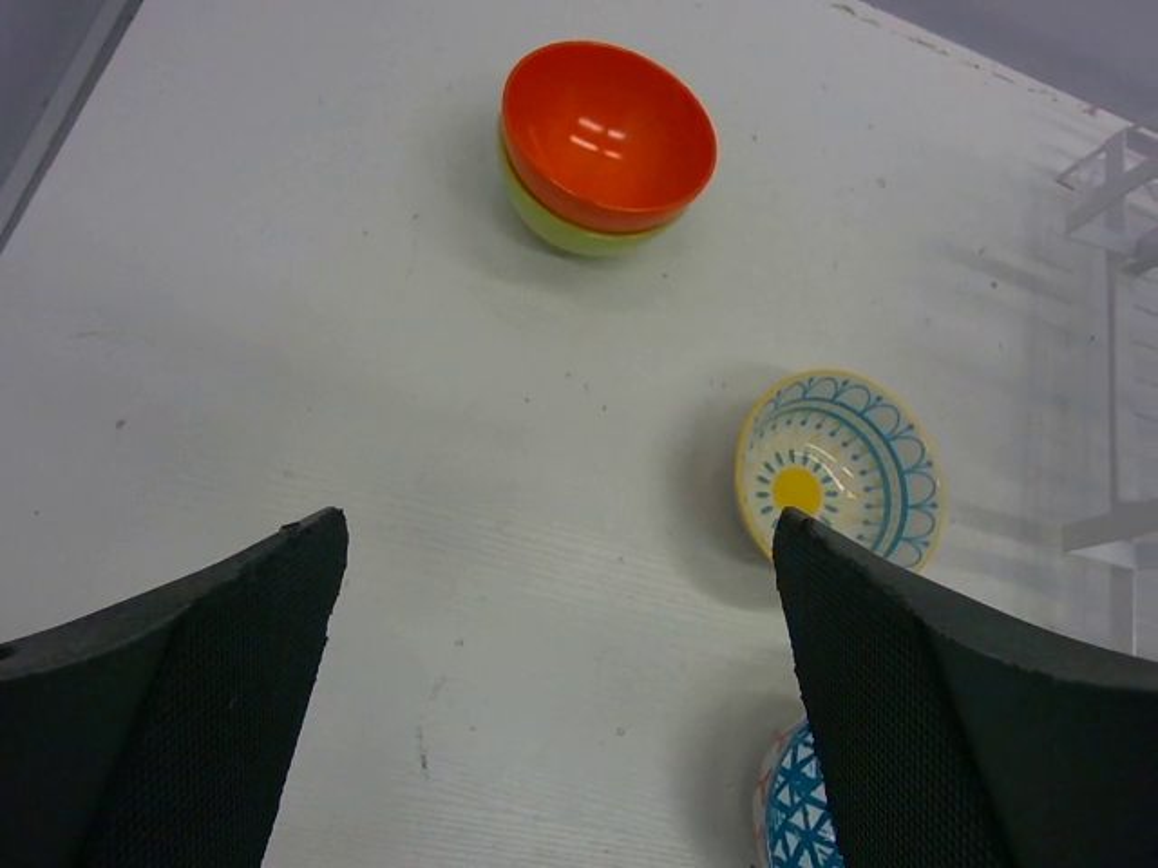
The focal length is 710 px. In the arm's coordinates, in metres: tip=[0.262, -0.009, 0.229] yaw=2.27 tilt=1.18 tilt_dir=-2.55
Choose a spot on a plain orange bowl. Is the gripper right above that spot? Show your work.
Plain orange bowl: pixel (608, 136)
Where the gripper would land: (460, 623)
Offset right in the picture ≈ 0.061 m
Offset up in the picture ≈ 0.259 m
Picture right, in the arm's axes = (cos(yaw), sin(yaw)) = (cos(2.27), sin(2.27)) = (-0.644, 0.765)
Picture up, in the arm's axes = (-sin(yaw), cos(yaw)) = (-0.765, -0.644)
Move = offset right × picture right + offset up × picture up = 0.061 × (-0.644, 0.765) + 0.259 × (-0.765, -0.644) = (-0.237, -0.120) m
Target = tip + move = (0.262, -0.009) + (-0.237, -0.120) = (0.025, -0.129) m
Length of the move = √((-0.237)² + (-0.120)²) = 0.266 m
Lined up (within 0.02 m)? 0.266 ≥ 0.02, so no
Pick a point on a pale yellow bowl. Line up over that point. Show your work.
Pale yellow bowl: pixel (585, 243)
Where the gripper would land: (460, 623)
Offset right in the picture ≈ 0.049 m
Offset up in the picture ≈ 0.189 m
Picture right, in the arm's axes = (cos(yaw), sin(yaw)) = (cos(2.27), sin(2.27)) = (-0.644, 0.765)
Picture up, in the arm's axes = (-sin(yaw), cos(yaw)) = (-0.765, -0.644)
Move = offset right × picture right + offset up × picture up = 0.049 × (-0.644, 0.765) + 0.189 × (-0.765, -0.644) = (-0.176, -0.084) m
Target = tip + move = (0.262, -0.009) + (-0.176, -0.084) = (0.086, -0.093) m
Length of the move = √((-0.176)² + (-0.084)²) = 0.195 m
Already lined up (within 0.02 m)? 0.195 ≥ 0.02, so no
